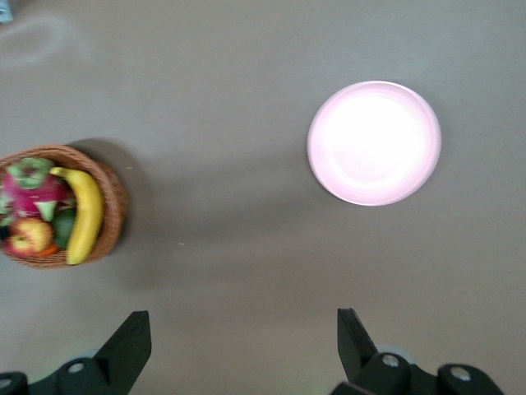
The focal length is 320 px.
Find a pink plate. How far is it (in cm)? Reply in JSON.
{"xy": [373, 146], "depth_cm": 51.8}
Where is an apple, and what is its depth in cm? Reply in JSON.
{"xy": [31, 234], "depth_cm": 59.6}
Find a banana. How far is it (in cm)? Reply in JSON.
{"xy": [90, 201], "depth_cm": 61.2}
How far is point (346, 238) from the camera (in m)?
0.575
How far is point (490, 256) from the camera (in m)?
0.528
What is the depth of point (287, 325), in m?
0.650
